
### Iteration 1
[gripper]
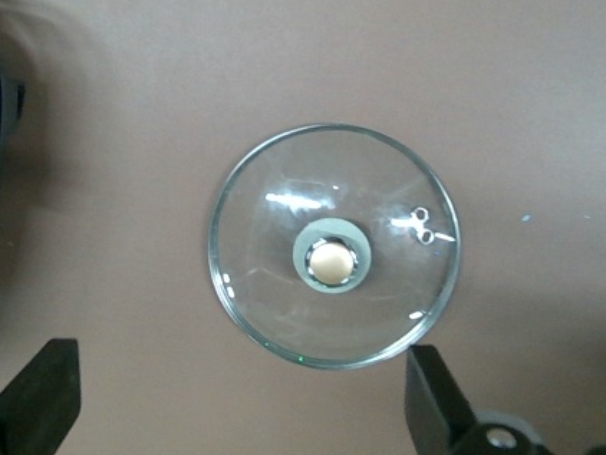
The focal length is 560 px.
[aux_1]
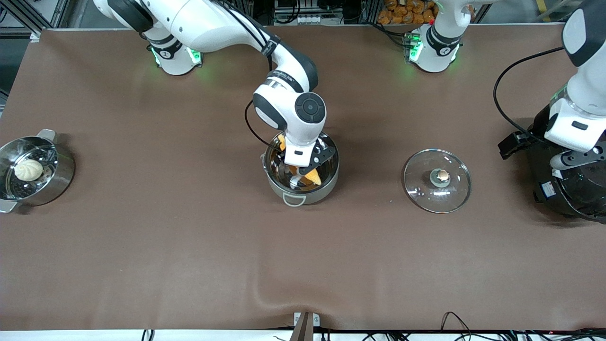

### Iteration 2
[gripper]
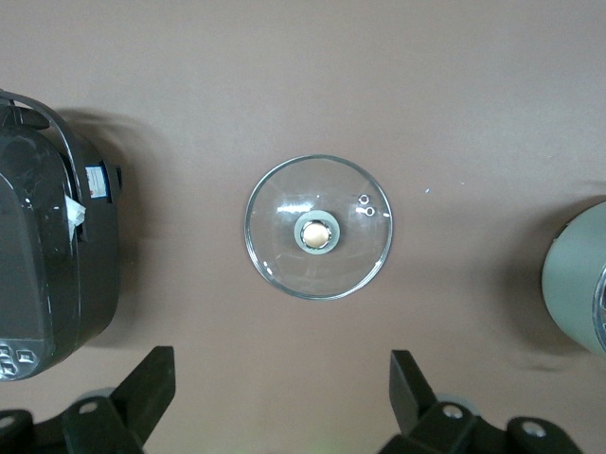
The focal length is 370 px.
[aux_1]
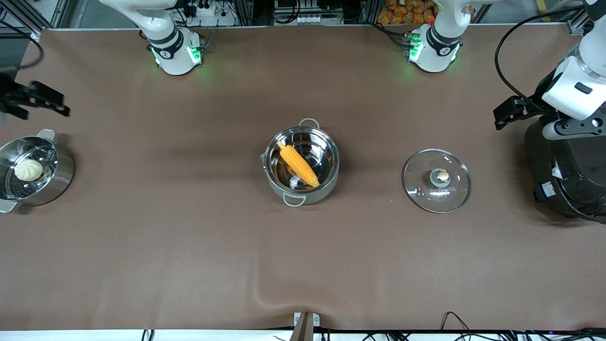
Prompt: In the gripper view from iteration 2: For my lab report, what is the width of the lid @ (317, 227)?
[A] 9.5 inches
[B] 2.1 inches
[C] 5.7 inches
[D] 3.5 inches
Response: A

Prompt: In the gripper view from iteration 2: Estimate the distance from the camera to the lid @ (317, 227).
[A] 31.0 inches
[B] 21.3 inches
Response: B

